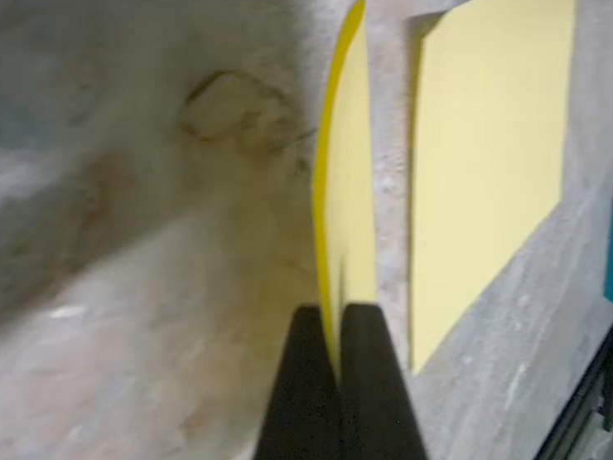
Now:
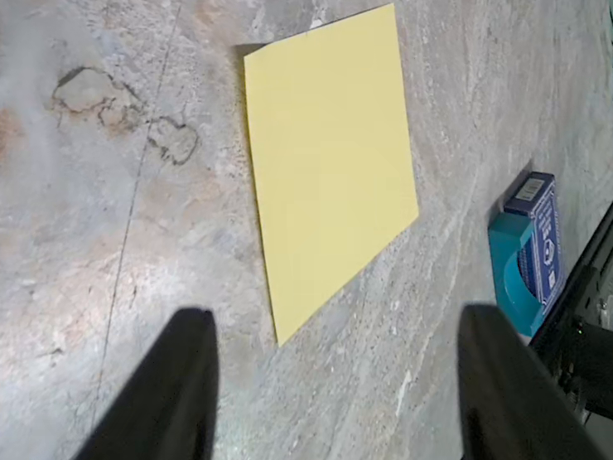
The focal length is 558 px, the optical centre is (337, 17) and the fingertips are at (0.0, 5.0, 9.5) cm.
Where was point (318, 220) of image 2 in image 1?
[467, 226]
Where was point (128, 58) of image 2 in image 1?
[280, 51]
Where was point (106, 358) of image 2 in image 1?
[232, 442]
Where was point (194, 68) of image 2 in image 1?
[359, 55]
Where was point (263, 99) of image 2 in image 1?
[433, 85]
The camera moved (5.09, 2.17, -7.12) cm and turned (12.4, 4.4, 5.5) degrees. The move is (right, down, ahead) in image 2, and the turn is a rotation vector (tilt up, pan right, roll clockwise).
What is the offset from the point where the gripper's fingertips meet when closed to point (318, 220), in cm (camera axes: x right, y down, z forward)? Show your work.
Same point in image 1: (467, 226)
Lens distortion: small
Corrected for the turn = (467, 226) rotated by (-12.4, -4.4, -5.5) degrees = (462, 360)
Disparity in x = 462 - 318 = 144 px
Pixels from centre = 462 - 337 = 125 px
Depth = (focal length · move right - pixels from centre · move ahead) / disparity = (558 · 5.09 - 125 · (-7.12)) / 144 = (2840.22 - (-890)) / 144 = 3730.22 / 144 = 25.9 cm
Right of the camera ≈ -0.9 cm
Down from the camera ≈ 8.8 cm
From the fingertips = (right, down, depth) - fingertips = (-0.9, 8.8, 25.9) - (0.0, 5.0, 9.5) = (-0.9, 3.8, 16.4) cm
Between the fingers? no
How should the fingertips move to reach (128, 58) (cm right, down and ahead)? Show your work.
Same point in image 1: (280, 51)
Lens distortion: small
Corrected for the turn = (280, 51) rotated by (-12.4, -4.4, -5.5) degrees = (243, 185)
Disparity in y = 185 - 58 = 127 px
Pixels from centre = 185 - 17 = 168 px
Depth = (focal length · move down - pixels from centre · move ahead) / disparity = (558 · 2.17 - 168 · (-7.12)) / 127 = (1210.86 - (-1196.16)) / 127 = 2407.02 / 127 = 19.0 cm
Right of the camera = (x - centre x) · depth / focal length = (128 - 337) · 19.0 / 558 = -7.1 cm
Down from the camera = (y - centre y) · depth / focal length = (58 - 17) · 19.0 / 558 = 1.4 cm
From the fingertips = (right, down, depth) - fingertips = (-7.1, 1.4, 19.0) - (0.0, 5.0, 9.5) = (-7.1, -3.6, 9.5) cm
Between the fingers? no
